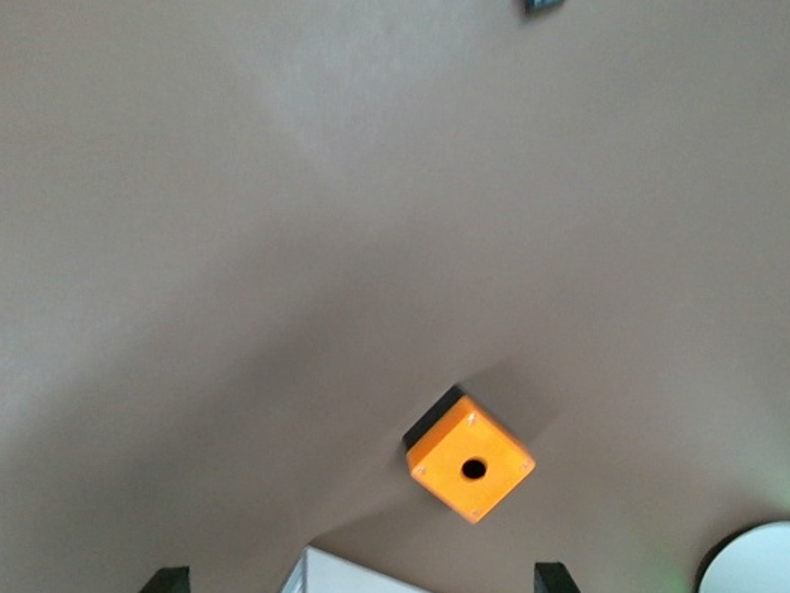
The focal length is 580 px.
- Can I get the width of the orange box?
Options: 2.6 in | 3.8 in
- 3.8 in
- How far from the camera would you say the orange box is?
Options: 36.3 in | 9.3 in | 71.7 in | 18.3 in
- 18.3 in
